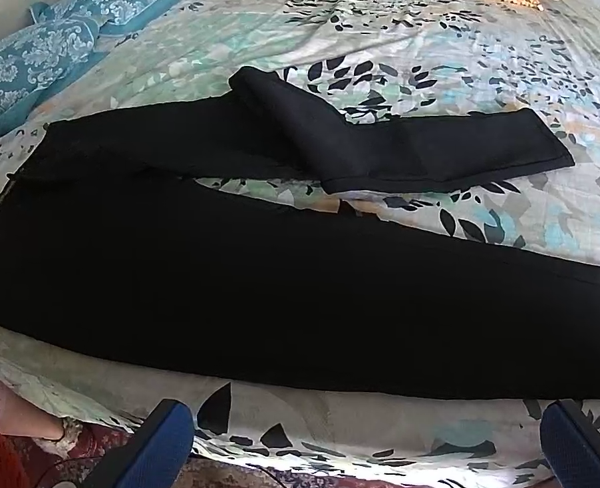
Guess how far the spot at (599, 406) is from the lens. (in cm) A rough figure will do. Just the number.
25
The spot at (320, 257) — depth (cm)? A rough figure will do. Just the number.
38
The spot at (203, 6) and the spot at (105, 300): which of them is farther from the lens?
spot at (203, 6)
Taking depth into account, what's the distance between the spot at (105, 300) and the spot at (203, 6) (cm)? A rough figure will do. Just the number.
93
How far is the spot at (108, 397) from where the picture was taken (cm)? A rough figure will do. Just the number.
33
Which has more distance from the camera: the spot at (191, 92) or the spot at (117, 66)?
spot at (117, 66)
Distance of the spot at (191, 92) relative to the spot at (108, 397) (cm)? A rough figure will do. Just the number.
51
